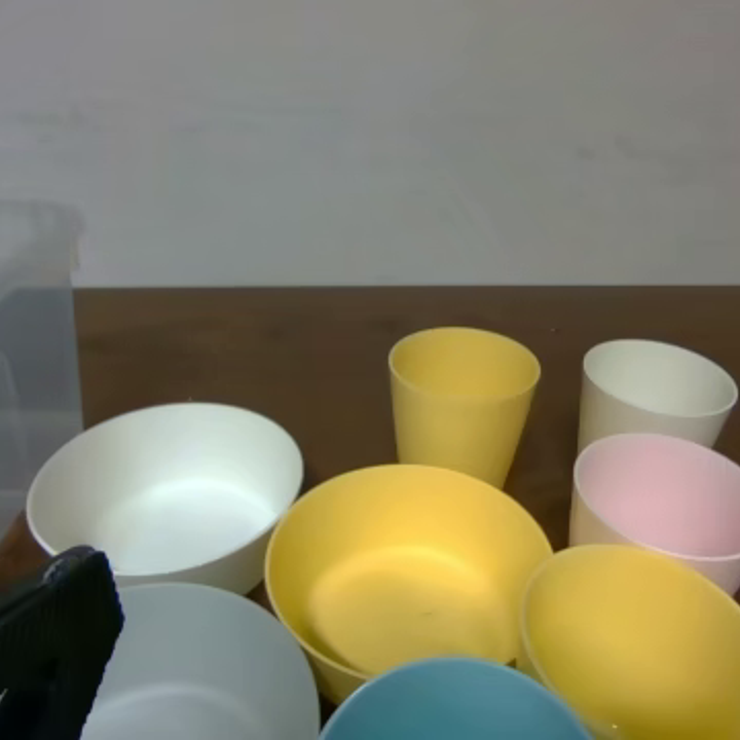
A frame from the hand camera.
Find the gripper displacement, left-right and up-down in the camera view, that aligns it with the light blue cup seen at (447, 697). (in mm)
right by 6 / down by 97
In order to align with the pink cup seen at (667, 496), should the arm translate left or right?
right
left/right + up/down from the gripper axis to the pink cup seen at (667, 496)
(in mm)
right by 110 / down by 110
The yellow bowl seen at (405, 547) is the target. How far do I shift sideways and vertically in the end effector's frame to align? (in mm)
left by 11 / down by 150
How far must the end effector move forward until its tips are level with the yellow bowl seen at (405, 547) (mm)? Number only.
195
